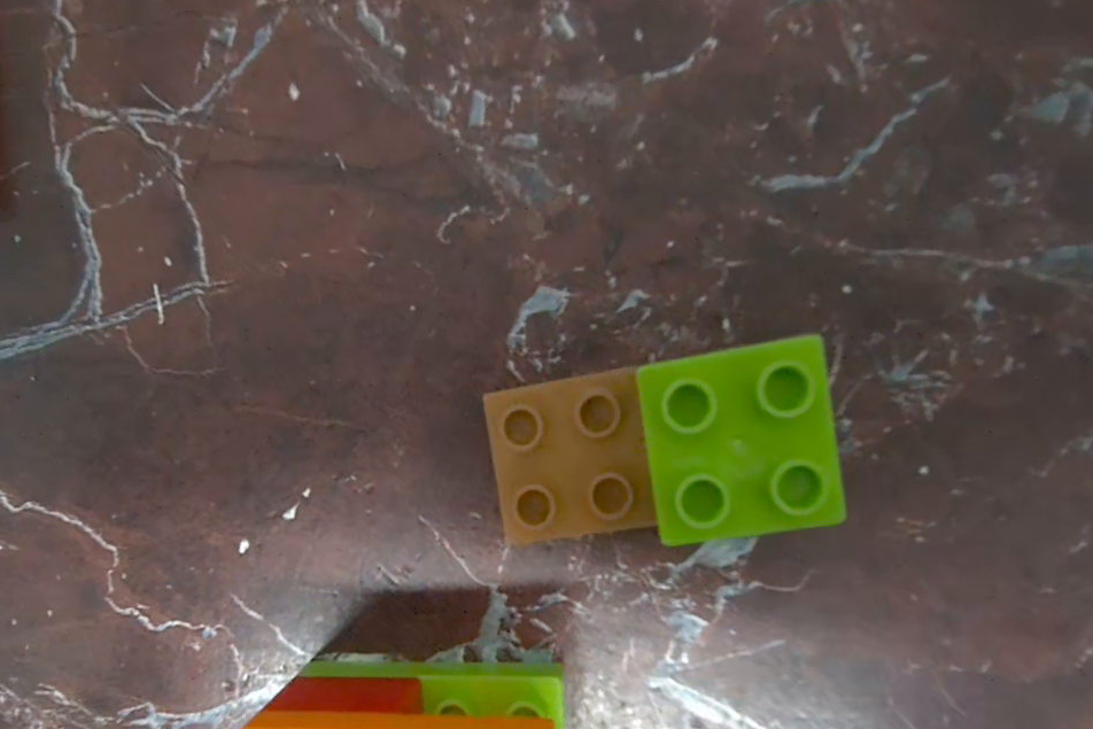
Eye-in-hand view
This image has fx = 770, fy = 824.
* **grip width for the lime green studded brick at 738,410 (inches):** 1.3
